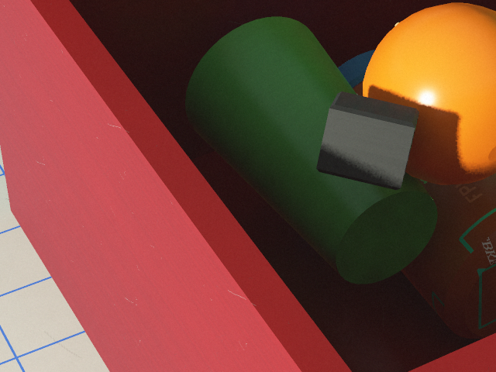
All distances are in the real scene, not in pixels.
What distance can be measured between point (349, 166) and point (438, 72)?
5.1cm

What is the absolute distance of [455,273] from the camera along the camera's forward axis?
62.8 cm

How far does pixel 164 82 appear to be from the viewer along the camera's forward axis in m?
0.715

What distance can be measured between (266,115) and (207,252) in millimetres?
158

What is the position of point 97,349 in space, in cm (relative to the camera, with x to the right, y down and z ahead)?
(-6.5, 7.1, 67.1)

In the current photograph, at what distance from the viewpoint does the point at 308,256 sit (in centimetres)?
70.8

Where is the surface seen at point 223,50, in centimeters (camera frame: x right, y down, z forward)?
(-1.0, -5.7, 65.6)

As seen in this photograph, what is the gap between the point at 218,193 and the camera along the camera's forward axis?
73.8 cm

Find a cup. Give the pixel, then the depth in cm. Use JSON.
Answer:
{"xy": [277, 144], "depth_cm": 62.7}

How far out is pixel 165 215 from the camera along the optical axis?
0.512m

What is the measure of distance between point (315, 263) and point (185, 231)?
214 mm

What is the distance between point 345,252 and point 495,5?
0.240m

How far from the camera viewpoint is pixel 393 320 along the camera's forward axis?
26.73 inches

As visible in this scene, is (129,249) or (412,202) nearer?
(129,249)

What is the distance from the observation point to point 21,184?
69.5cm

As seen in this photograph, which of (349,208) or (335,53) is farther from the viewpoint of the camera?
(335,53)

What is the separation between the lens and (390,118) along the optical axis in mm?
549

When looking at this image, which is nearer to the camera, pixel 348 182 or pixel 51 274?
pixel 348 182
